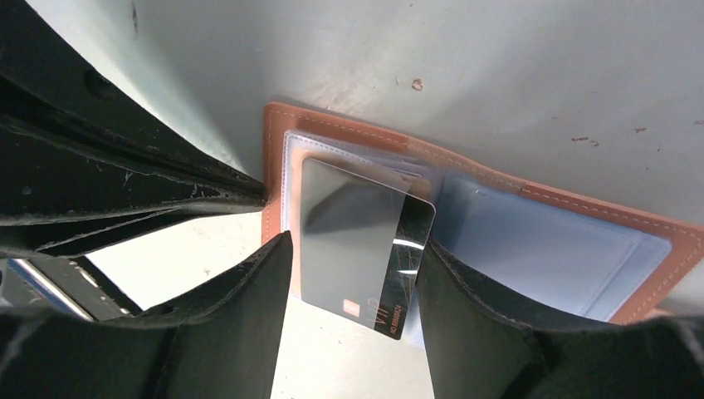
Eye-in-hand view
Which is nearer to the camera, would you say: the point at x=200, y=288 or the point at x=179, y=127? the point at x=200, y=288
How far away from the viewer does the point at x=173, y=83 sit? 0.153 meters
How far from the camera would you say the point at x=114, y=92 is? 0.101 meters
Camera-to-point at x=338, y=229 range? 0.151 meters
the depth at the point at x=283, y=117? 0.146 meters
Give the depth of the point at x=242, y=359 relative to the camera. 0.083 meters
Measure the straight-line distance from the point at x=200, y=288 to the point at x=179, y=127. 0.102 meters
